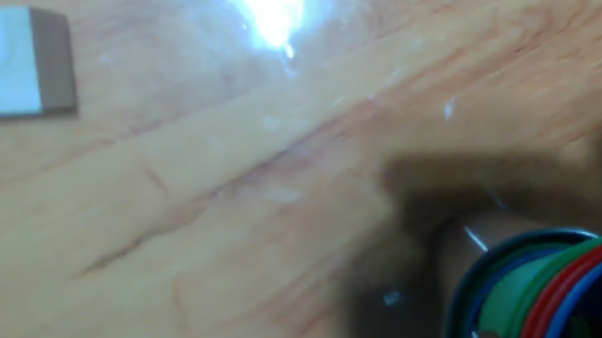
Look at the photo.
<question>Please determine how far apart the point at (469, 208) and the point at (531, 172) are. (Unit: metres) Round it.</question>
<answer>0.04 m.</answer>
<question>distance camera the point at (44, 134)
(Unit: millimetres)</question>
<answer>422 mm.</answer>
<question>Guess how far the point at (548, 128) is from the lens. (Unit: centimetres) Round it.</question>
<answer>41 cm.</answer>
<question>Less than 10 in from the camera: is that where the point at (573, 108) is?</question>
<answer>No.</answer>
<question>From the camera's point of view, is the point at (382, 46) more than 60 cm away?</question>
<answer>No.</answer>
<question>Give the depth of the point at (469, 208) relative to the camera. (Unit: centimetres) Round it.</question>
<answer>42 cm.</answer>
